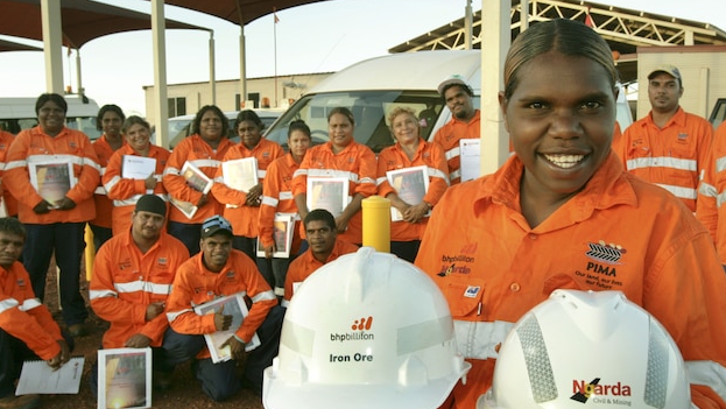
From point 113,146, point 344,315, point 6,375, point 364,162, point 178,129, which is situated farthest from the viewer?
point 178,129

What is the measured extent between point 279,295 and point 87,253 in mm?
2944

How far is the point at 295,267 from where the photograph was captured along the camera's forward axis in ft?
17.1

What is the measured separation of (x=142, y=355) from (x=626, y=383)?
4141 millimetres

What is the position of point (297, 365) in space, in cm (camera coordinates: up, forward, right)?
(-35, 140, -14)

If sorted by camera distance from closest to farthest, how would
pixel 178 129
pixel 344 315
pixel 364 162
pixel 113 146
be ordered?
pixel 344 315, pixel 364 162, pixel 113 146, pixel 178 129

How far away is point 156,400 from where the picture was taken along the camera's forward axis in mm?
4793

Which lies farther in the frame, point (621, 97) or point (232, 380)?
point (621, 97)

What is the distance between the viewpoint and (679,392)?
3.78ft

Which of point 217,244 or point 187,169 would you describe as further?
point 187,169

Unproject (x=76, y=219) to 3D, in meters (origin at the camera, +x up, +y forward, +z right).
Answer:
(-0.14, 6.13, -2.66)

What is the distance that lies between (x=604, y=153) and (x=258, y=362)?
13.3ft

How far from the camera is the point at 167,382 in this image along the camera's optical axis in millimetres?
4973

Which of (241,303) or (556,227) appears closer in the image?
(556,227)

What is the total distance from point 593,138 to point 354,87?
5.67m

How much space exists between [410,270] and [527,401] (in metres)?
0.38

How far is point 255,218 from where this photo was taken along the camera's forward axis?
5989 mm

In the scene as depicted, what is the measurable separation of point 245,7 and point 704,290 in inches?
578

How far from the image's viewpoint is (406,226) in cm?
521

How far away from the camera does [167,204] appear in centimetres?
623

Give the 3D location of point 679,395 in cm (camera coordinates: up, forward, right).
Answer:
(-35, 115, 58)

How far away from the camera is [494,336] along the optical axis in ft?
4.82

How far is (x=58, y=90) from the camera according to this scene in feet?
23.1
